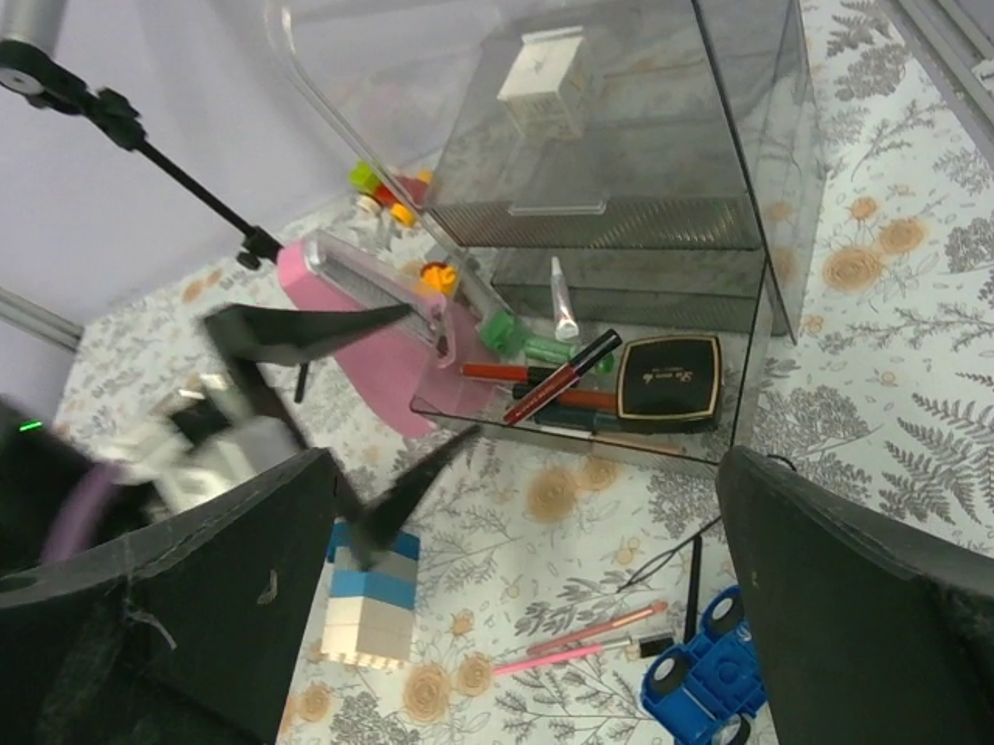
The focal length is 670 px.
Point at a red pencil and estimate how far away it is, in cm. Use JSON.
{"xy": [566, 376], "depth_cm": 45.8}
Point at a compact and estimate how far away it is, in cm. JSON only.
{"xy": [670, 376], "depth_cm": 42.9}
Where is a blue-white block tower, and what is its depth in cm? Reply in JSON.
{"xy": [365, 592], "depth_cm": 48.3}
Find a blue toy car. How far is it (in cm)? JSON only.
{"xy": [704, 683], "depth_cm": 37.9}
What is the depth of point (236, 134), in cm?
77.9
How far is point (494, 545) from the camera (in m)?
0.523
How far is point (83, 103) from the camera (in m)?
0.462
